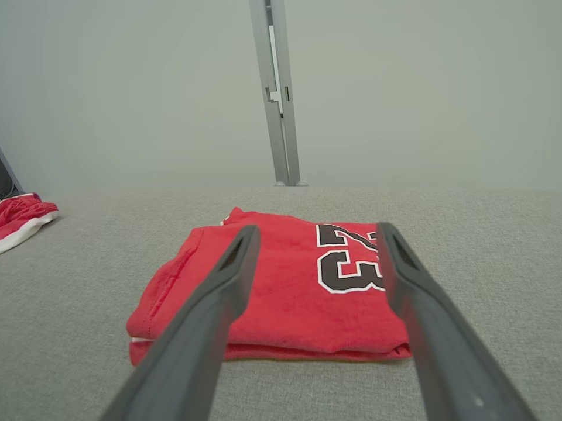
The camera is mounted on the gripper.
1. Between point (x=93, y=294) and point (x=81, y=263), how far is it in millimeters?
75 millimetres
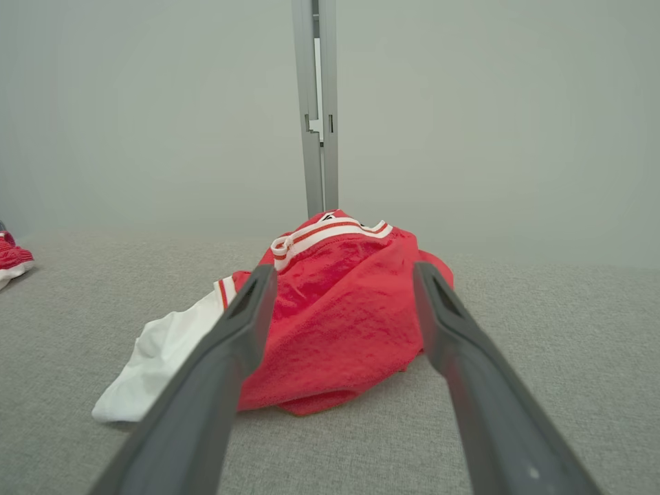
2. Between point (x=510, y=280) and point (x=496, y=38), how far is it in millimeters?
467 millimetres
